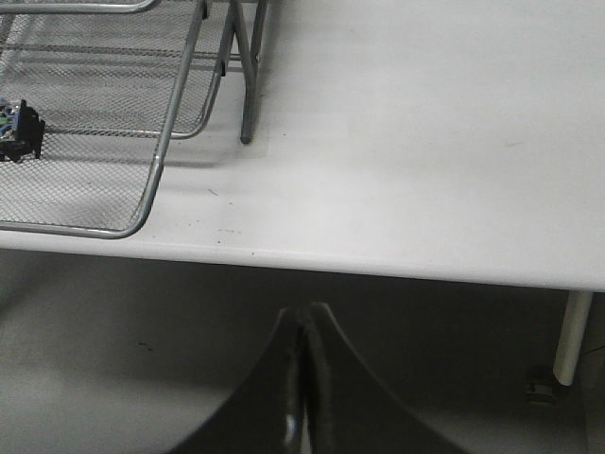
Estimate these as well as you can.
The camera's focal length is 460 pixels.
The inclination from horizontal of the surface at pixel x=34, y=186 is 0 degrees.
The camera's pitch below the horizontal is 66 degrees.
